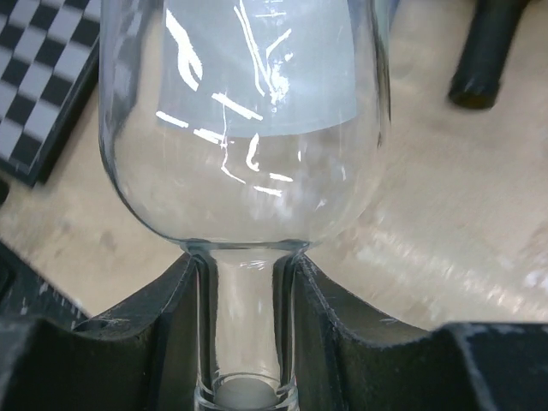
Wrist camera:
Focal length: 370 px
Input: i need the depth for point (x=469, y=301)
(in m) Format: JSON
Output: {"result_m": 0.275}
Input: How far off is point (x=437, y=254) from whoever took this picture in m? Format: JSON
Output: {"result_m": 0.286}
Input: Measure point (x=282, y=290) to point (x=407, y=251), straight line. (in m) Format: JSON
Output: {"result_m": 0.206}
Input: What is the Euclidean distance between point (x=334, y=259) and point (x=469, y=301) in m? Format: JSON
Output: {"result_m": 0.100}
